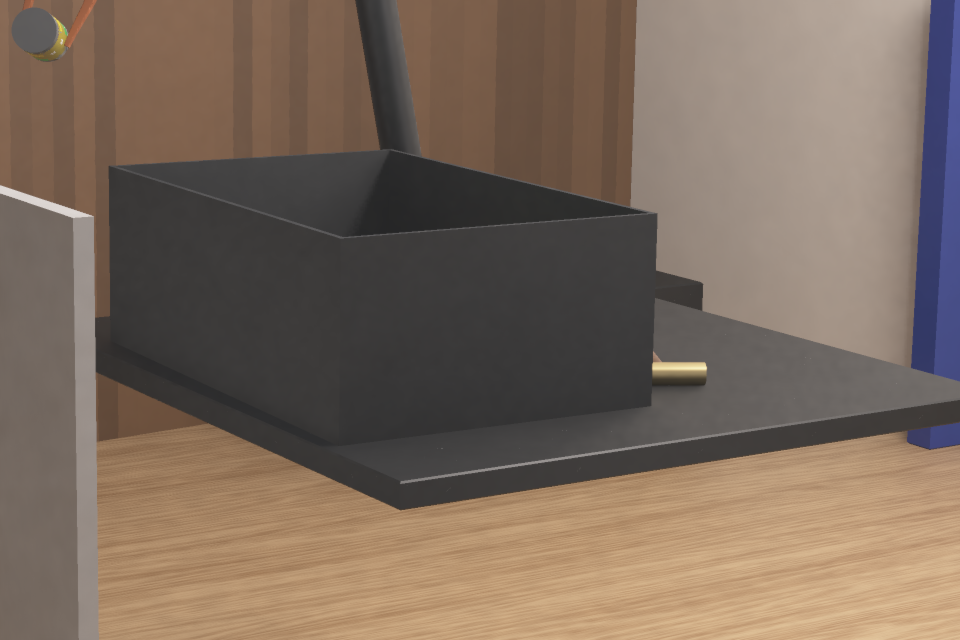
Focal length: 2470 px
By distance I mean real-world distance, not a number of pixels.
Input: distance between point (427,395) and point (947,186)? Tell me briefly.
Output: roughly 10.5 ft
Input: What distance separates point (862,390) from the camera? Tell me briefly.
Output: Looks like 9.5 ft.
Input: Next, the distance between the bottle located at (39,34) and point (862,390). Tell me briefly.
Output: Around 3.6 ft.
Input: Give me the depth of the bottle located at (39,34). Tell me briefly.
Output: 10.0 ft or so.
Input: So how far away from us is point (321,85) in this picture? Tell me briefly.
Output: Maybe 19.4 ft.
